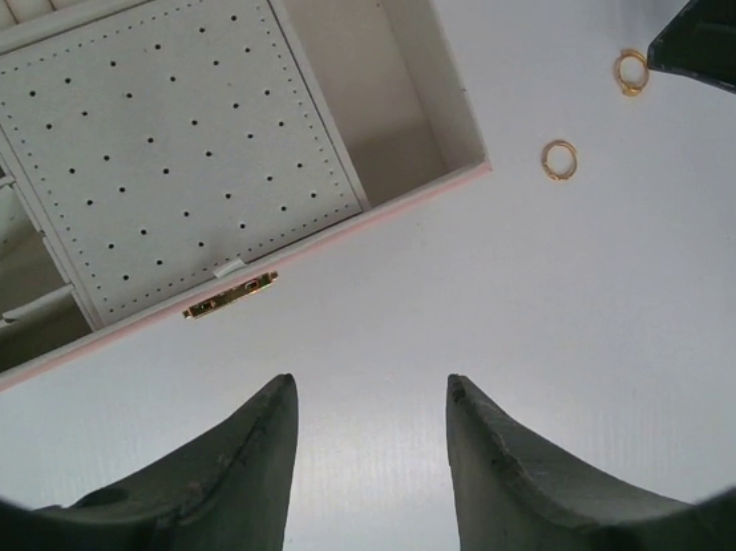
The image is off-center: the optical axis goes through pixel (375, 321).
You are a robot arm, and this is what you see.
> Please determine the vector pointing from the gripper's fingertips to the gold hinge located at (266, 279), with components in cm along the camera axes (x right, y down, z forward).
-4.2, -3.4, 7.7
